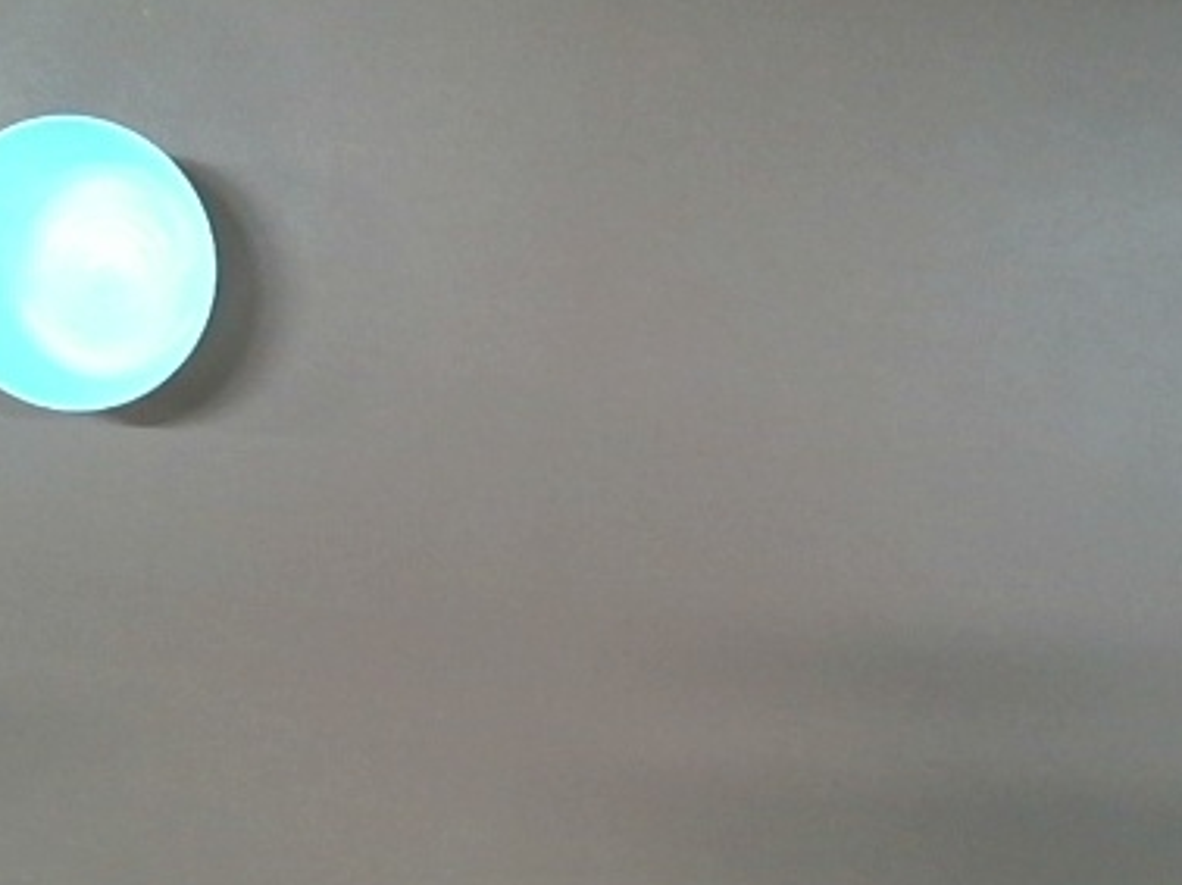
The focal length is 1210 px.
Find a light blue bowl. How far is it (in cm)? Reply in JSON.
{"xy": [70, 239], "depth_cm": 53.3}
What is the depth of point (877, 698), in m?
0.553
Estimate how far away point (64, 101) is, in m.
0.529
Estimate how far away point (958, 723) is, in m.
0.553
